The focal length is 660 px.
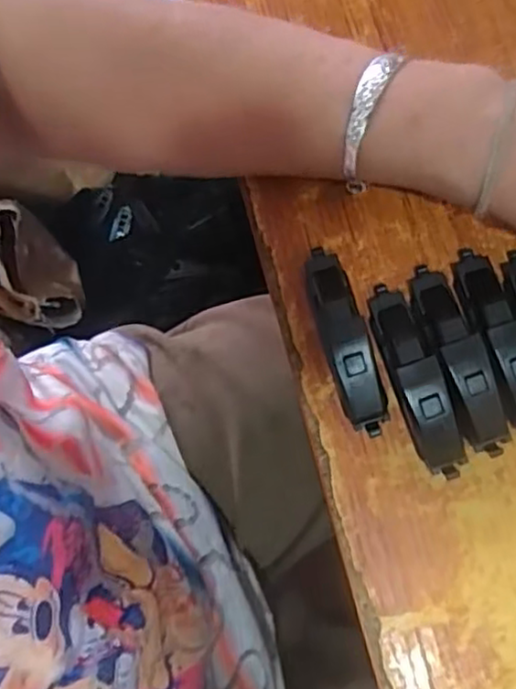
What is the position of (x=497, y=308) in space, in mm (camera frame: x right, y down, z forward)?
(100, -16, 270)

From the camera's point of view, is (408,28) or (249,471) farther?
(249,471)

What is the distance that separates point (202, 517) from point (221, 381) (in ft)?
0.257

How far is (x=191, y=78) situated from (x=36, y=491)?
0.558 ft

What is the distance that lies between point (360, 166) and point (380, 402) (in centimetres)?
9.7

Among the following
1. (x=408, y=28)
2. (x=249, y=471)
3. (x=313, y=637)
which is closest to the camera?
(x=408, y=28)

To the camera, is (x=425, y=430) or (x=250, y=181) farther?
(x=250, y=181)

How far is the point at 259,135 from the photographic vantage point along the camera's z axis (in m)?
0.260

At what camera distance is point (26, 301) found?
29.42 inches

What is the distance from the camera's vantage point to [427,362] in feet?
0.876

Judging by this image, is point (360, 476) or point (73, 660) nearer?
point (73, 660)

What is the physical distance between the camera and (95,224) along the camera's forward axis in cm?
87.5

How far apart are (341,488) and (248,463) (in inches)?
5.54

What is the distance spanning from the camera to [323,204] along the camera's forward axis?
307 mm

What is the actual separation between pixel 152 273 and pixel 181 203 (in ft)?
0.320

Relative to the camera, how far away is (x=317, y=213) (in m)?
0.306

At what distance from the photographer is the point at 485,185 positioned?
244 millimetres

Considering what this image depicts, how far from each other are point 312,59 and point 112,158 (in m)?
0.101

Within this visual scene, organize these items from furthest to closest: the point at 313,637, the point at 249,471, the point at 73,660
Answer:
the point at 313,637
the point at 249,471
the point at 73,660

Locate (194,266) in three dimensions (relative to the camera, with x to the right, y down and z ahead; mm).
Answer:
(-78, -104, 856)

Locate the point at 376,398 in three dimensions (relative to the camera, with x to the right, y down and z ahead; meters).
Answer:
(0.050, 0.020, 0.276)

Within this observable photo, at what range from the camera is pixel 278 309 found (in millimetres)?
303

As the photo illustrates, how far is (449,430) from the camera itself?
0.888 ft
